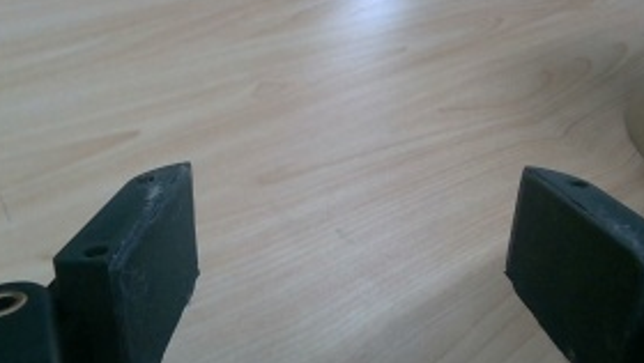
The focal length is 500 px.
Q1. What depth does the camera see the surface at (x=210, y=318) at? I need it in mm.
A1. 177

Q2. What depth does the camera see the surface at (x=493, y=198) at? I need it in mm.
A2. 238

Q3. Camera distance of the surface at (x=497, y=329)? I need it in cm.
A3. 19.1

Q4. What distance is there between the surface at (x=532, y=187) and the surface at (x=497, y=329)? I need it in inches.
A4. 4.5

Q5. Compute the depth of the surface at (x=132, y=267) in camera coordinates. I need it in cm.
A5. 7.0

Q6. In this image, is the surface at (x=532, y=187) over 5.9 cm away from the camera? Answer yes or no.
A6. yes

